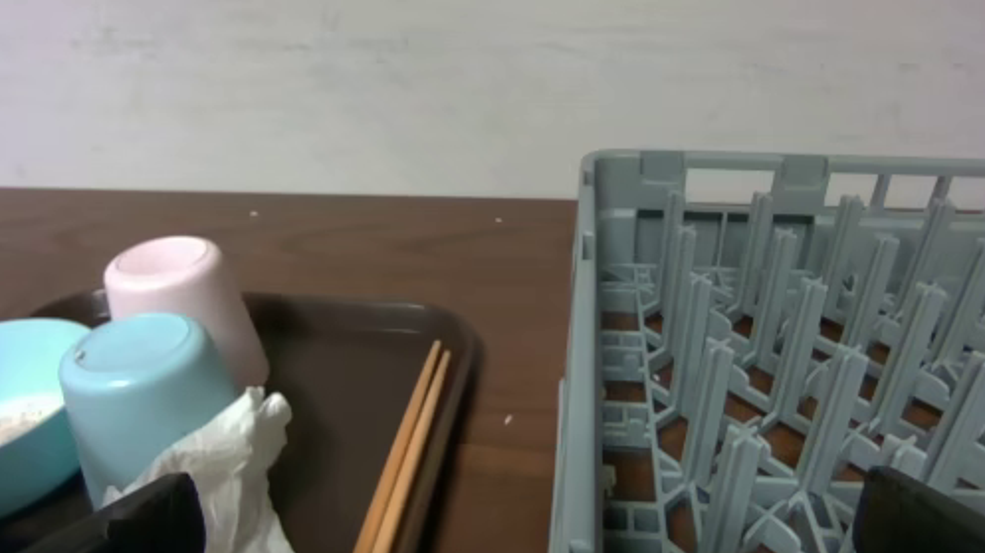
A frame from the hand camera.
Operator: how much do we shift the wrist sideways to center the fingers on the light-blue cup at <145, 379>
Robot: Maybe 150 mm to the left.
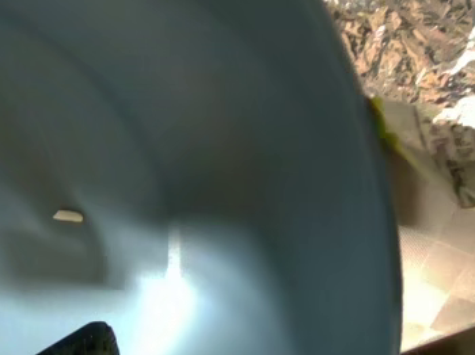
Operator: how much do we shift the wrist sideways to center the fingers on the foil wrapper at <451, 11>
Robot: Maybe 33 mm to the right.
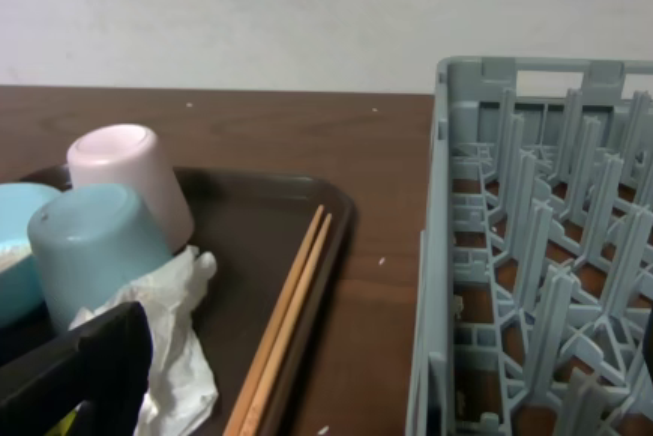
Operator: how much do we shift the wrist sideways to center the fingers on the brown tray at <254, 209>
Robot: Maybe 120 mm to the left.
